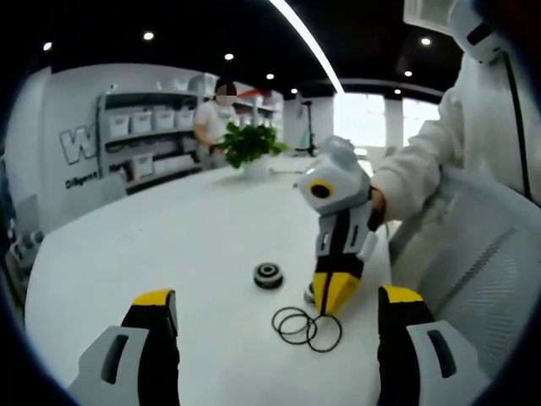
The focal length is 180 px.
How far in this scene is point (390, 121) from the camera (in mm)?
3775

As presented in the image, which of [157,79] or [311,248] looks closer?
[311,248]

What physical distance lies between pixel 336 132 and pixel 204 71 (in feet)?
12.112

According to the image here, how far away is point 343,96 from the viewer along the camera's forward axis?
414.2cm

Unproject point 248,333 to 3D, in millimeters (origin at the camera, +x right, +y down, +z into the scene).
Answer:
(-29, 143, 164)

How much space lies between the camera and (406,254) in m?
0.270

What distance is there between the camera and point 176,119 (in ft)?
6.135

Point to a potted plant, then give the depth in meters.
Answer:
(247, 145), 0.818 meters

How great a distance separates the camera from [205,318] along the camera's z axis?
180 millimetres

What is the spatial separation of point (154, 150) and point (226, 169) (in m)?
1.751

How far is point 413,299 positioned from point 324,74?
5.123 metres

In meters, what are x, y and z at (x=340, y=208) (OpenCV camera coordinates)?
(0.082, 0.002, 0.212)

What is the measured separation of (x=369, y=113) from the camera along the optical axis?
3956 millimetres

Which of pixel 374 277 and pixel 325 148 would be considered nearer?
pixel 325 148

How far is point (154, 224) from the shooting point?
438 millimetres

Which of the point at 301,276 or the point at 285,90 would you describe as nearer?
the point at 301,276

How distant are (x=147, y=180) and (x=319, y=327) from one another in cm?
236.1

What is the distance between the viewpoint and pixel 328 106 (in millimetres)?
4405
